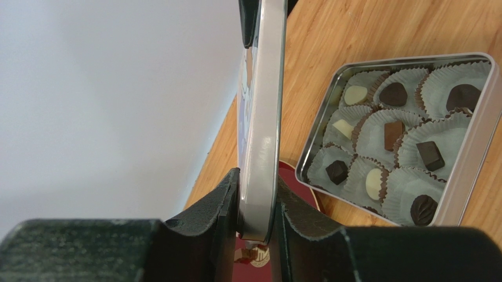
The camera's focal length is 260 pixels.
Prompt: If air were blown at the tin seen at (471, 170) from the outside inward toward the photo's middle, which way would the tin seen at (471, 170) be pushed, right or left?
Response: left

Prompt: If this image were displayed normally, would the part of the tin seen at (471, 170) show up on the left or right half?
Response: right

